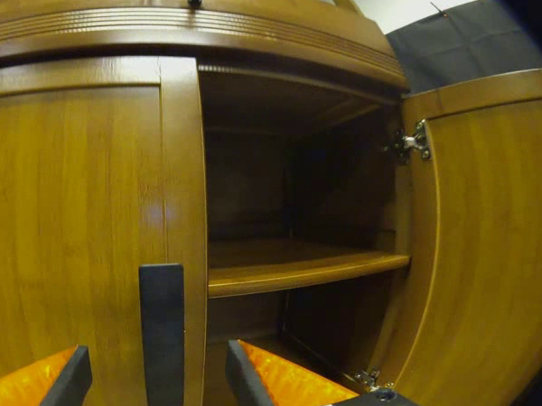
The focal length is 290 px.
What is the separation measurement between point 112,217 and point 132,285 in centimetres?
6.4

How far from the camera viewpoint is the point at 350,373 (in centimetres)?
40.7

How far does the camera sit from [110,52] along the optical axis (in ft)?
0.617

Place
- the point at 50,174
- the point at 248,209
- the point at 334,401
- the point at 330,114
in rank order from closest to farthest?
1. the point at 334,401
2. the point at 50,174
3. the point at 330,114
4. the point at 248,209

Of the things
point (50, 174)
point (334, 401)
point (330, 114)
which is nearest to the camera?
point (334, 401)

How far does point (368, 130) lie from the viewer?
0.403 metres

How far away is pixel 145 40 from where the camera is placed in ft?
0.634

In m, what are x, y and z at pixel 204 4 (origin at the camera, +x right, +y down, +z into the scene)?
(-0.038, -0.225, 0.221)

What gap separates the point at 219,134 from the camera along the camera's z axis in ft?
1.911

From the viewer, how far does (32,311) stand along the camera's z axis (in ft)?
0.514

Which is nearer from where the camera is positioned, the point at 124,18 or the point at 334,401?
the point at 334,401

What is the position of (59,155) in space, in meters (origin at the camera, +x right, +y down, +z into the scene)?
(-0.156, -0.045, 0.172)

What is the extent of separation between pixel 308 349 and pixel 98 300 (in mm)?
488

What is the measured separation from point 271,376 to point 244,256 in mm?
275

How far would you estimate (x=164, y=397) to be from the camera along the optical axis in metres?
0.180

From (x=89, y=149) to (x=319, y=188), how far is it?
16.74 inches

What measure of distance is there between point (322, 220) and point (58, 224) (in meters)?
0.438

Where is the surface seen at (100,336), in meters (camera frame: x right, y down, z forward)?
(-0.130, 0.129, 0.184)

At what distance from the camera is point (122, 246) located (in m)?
0.197

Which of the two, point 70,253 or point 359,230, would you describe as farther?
point 359,230

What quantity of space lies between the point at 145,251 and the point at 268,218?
17.59 inches

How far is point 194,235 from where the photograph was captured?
8.84 inches

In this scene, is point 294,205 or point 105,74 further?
point 294,205
